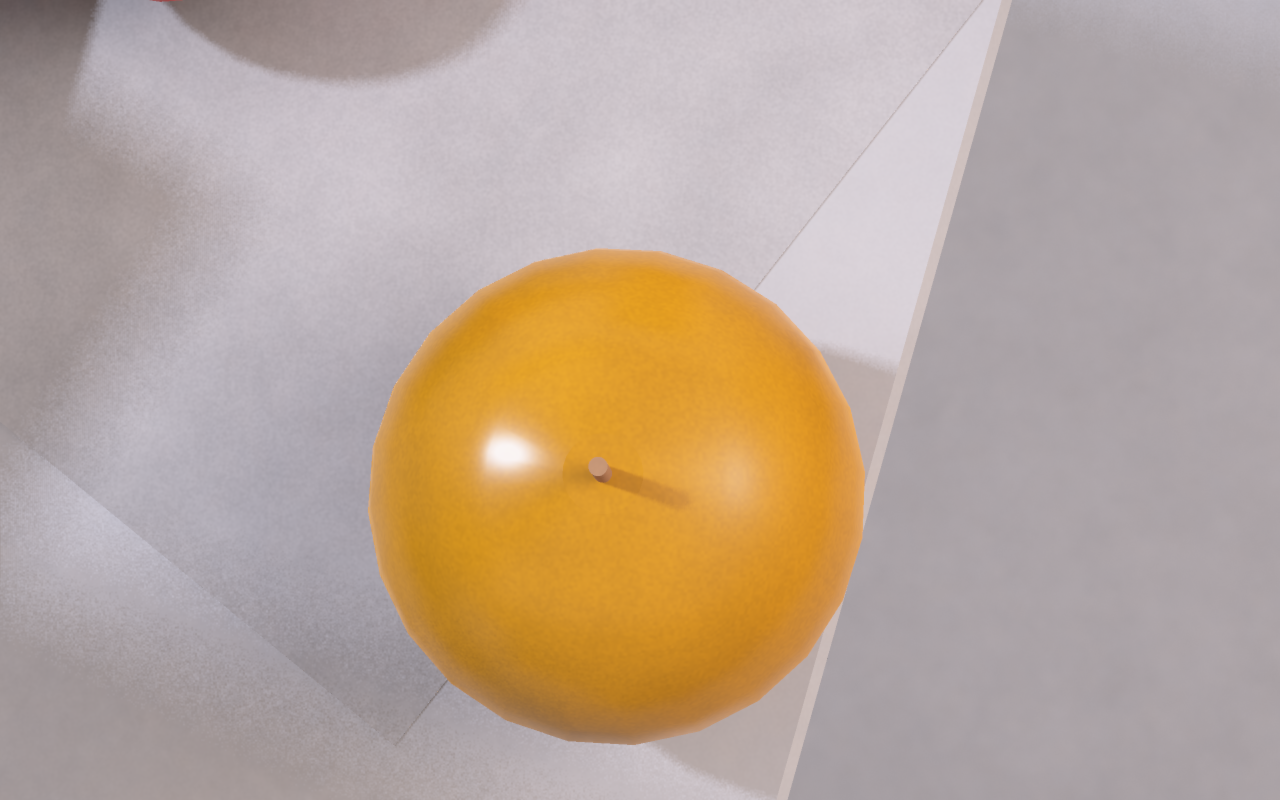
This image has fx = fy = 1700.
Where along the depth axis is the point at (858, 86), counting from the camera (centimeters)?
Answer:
Depth: 30.9 centimeters.
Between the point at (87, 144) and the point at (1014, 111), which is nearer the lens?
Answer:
The closer one is the point at (87, 144).
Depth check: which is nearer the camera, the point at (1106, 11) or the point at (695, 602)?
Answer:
It looks like the point at (695, 602) is nearer.
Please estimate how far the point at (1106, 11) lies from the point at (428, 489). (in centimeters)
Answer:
That's roughly 113.5 centimeters.
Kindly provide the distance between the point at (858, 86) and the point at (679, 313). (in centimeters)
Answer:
~8.9 centimeters
